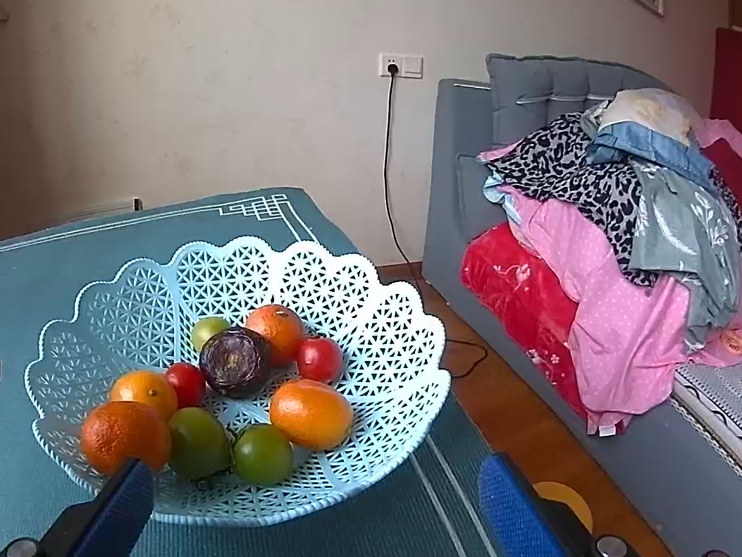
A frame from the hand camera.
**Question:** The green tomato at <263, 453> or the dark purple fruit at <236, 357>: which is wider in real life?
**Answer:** The dark purple fruit

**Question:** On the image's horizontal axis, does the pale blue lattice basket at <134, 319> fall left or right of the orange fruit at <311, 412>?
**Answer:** Left

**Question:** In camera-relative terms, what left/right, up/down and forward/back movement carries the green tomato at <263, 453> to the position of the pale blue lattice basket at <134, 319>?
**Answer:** 9.5 centimetres left, 6.4 centimetres up, 7.5 centimetres forward

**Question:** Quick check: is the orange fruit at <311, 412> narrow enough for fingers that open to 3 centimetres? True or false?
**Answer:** False

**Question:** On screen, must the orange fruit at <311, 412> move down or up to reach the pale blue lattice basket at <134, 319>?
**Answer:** Up

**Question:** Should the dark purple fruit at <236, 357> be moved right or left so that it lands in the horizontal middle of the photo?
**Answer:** Right

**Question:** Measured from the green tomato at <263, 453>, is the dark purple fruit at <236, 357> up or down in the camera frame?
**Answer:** Up

